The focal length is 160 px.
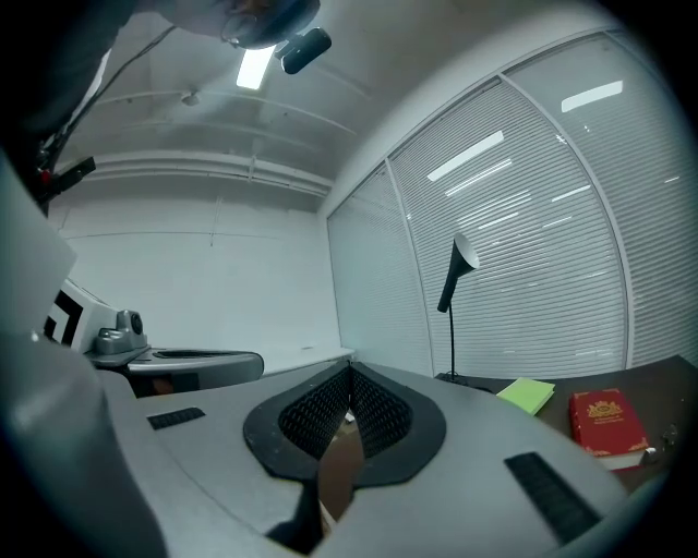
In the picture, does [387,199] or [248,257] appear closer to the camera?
[387,199]

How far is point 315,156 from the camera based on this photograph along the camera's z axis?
2.06 meters

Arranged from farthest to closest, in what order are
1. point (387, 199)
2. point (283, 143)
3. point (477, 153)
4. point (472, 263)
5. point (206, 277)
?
point (283, 143) → point (206, 277) → point (387, 199) → point (477, 153) → point (472, 263)

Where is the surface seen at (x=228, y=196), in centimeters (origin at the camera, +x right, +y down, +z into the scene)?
(-146.1, -101.9, 159.9)

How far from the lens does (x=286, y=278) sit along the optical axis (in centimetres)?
175.0

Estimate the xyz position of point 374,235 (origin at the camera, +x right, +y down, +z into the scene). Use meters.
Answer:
(0.211, -0.375, 1.335)

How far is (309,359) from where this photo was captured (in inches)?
54.30

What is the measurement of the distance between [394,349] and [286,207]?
204.8 centimetres

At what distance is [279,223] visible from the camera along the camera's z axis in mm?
1870

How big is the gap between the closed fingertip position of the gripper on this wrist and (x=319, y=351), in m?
1.63

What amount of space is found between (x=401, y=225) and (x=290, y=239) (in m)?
1.34

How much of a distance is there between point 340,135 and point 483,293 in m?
2.32

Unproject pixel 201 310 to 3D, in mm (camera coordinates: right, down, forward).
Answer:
(-1436, 284, 1266)

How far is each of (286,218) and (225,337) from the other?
152.5cm

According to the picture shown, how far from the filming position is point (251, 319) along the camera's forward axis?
148.1 centimetres

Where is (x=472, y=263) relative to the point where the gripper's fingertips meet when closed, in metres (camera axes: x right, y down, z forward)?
(0.434, -0.114, 0.384)

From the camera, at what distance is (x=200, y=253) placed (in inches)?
53.11

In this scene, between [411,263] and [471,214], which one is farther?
[411,263]

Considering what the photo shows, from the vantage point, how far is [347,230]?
5.403 feet

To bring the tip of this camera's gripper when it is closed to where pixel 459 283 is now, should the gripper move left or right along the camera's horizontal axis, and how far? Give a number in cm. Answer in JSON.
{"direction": "right", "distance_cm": 61.0}

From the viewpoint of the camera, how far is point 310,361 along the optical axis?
1.33 meters

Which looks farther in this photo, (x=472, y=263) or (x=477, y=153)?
(x=477, y=153)

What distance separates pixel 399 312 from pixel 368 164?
1.35 metres

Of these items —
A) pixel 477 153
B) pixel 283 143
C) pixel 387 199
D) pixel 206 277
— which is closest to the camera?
pixel 477 153

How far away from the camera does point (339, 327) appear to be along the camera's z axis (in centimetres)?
180.3

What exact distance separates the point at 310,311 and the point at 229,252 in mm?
1089

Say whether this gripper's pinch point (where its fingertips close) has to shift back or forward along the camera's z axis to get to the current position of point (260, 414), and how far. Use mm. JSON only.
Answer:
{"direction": "back", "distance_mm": 59}
